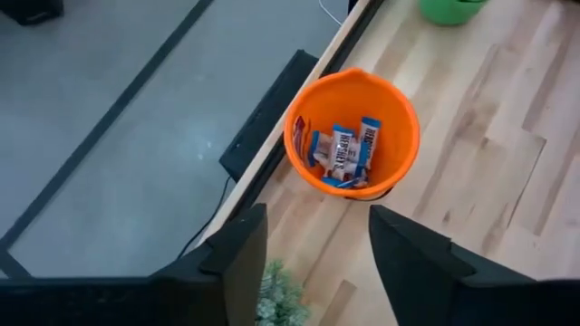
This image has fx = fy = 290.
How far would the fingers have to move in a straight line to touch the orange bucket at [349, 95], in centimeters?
34.5 cm

